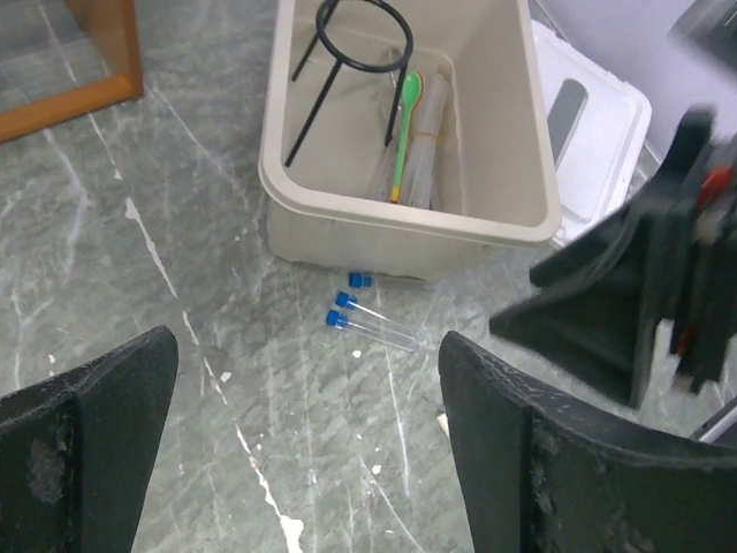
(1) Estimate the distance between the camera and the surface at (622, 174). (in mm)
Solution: 597 mm
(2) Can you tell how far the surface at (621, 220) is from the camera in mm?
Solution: 256 mm
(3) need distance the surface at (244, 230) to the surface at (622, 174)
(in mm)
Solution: 440 mm
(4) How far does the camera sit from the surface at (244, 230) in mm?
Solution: 438 mm
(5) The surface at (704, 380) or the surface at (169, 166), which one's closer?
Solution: The surface at (704, 380)
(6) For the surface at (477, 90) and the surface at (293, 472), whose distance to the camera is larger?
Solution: The surface at (477, 90)
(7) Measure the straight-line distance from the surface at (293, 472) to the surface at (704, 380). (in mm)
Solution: 280 mm
